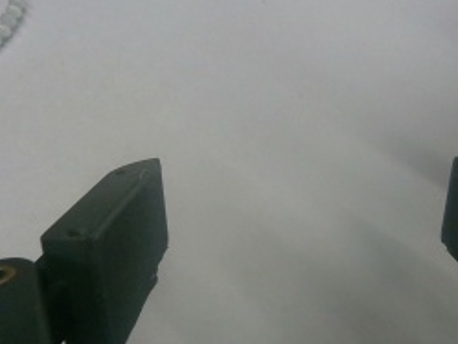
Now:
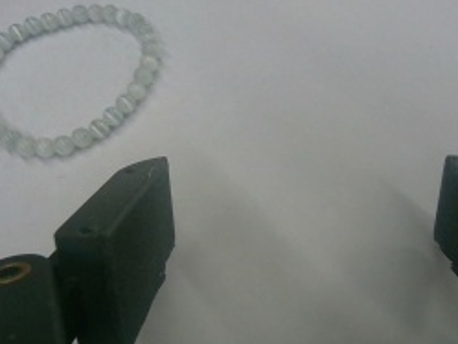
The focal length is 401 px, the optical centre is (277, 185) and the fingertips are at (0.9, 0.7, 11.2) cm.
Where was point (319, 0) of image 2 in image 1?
out of view
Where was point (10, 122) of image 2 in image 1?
out of view
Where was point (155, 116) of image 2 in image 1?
[20, 49]
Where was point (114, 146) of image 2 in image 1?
out of view
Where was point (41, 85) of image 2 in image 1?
out of view
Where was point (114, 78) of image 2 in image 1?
out of view
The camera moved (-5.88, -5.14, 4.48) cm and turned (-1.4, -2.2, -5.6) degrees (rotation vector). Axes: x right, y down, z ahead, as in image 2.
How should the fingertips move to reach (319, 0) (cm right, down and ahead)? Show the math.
In image 1: out of view, so can't triangulate
Depth by eye ~ 14.9 cm
Right of the camera = (x - centre x) * depth / focal length = (319 - 277) * 14.9 / 401 = 1.6 cm
Down from the camera = (y - centre y) * depth / focal length = (0 - 185) * 14.9 / 401 = -6.9 cm
From the fingertips = (right, down, depth) - fingertips = (1.6, -6.9, 14.9) - (0.9, 0.7, 11.2) = (0.7, -7.6, 3.7) cm
If I closed now, would that point be between the fingertips? no
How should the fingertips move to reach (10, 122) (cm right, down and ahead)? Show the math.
In image 1: out of view, so can't triangulate
Depth by eye ~ 12.6 cm
Right of the camera = (x - centre x) * depth / focal length = (10 - 277) * 12.6 / 401 = -8.4 cm
Down from the camera = (y - centre y) * depth / focal length = (122 - 185) * 12.6 / 401 = -2.0 cm
From the fingertips = (right, down, depth) - fingertips = (-8.4, -2.0, 12.6) - (0.9, 0.7, 11.2) = (-9.3, -2.7, 1.4) cm
If I closed now, would that point be between the fingertips? no
